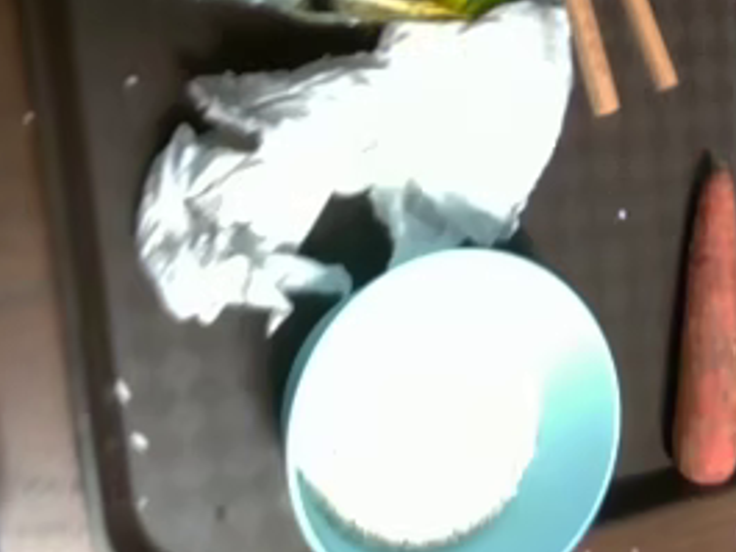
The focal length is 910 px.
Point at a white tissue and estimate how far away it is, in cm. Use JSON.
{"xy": [417, 123], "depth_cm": 30.9}
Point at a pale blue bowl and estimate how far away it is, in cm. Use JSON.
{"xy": [479, 289], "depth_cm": 31.3}
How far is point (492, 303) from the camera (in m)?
0.32
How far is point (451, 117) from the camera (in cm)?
30.9
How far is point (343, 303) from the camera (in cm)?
28.5
